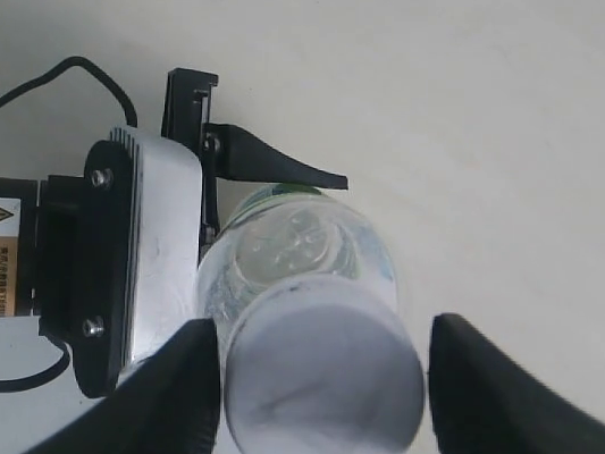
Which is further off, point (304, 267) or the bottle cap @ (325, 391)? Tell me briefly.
Looking at point (304, 267) and the bottle cap @ (325, 391), the one further back is point (304, 267).

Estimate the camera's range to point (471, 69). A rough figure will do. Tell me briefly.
The depth of point (471, 69) is 35 centimeters.

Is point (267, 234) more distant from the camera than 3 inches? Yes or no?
yes

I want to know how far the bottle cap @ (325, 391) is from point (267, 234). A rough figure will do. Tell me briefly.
A straight line from the bottle cap @ (325, 391) to point (267, 234) would be 7 centimeters long.

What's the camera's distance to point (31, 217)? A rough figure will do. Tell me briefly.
In camera coordinates, point (31, 217) has a depth of 22 centimeters.

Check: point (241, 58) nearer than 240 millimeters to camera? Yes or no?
no

